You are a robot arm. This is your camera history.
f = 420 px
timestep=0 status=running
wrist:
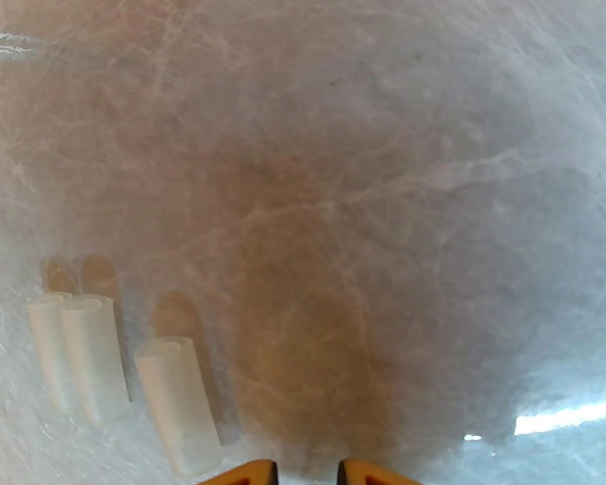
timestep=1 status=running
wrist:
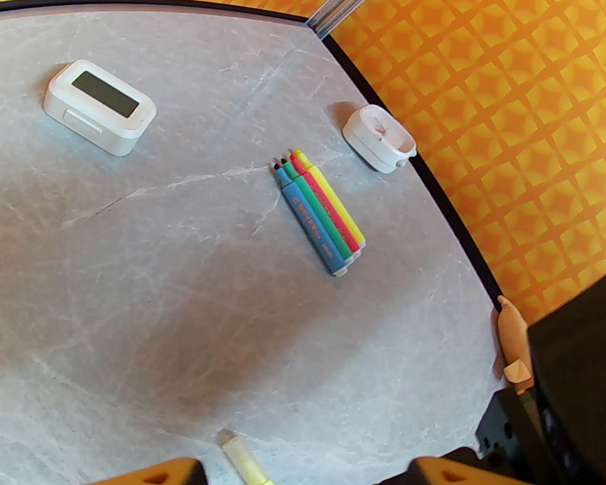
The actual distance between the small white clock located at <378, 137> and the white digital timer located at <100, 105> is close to 33.5 cm.
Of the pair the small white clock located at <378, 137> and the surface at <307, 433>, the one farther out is the small white clock located at <378, 137>.
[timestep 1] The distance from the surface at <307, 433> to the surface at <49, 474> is 19.0 cm.
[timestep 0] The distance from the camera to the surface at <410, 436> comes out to 9.0 cm.
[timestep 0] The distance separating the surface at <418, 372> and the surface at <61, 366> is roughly 10.0 cm.
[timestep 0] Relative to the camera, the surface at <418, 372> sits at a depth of 8.7 cm.
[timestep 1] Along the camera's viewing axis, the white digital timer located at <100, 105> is 27.6 cm out.
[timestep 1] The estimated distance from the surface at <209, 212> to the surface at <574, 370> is 30.2 cm.
